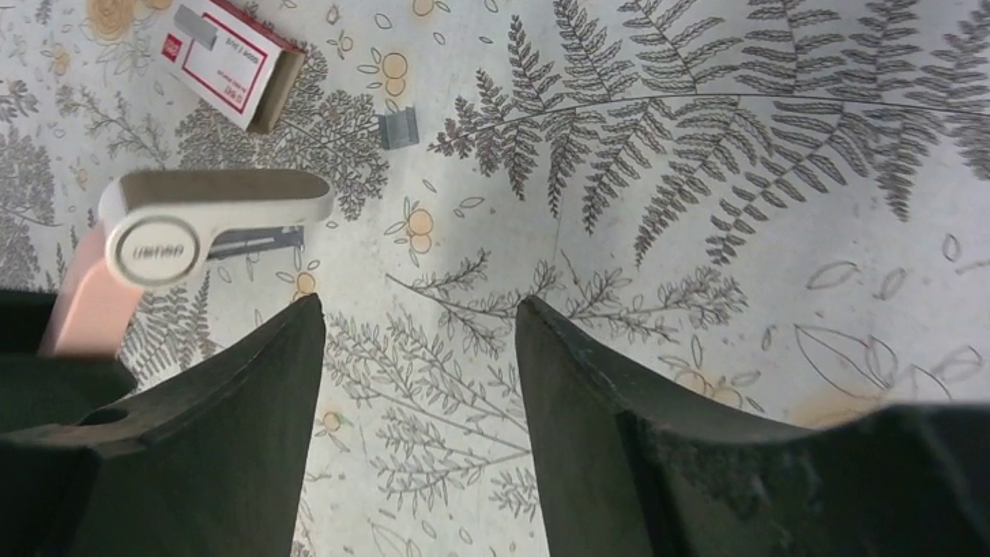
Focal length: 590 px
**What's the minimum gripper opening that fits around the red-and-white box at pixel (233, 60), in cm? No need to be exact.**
approx. 4 centimetres

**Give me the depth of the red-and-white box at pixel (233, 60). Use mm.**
approx. 241 millimetres

